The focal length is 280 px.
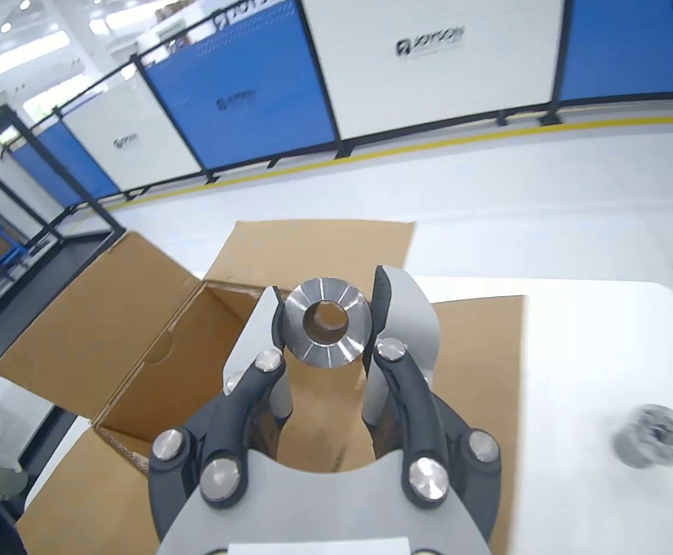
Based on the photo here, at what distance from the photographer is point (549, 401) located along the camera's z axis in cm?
33.6

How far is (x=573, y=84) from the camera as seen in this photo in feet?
5.496

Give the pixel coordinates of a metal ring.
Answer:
[328,351]

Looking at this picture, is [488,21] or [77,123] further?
[77,123]

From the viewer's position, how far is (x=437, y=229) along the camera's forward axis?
1.478m

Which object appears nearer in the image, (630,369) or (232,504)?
(232,504)

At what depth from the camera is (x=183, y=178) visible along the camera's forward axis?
2.985 m

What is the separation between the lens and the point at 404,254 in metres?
0.339

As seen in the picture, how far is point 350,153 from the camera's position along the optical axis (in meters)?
2.402

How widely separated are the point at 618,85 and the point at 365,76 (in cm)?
159.8

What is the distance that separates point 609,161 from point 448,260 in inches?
44.79

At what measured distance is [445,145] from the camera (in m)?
2.040

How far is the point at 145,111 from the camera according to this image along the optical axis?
2451 millimetres

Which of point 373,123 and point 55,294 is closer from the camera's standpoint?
point 55,294

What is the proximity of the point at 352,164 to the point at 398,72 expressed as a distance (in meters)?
0.694

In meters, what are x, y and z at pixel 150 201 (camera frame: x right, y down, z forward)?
(-2.111, -0.823, 3.097)

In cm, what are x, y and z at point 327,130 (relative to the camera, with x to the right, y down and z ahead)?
(-10.3, -117.3, 229.6)

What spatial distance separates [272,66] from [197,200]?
4.532 ft
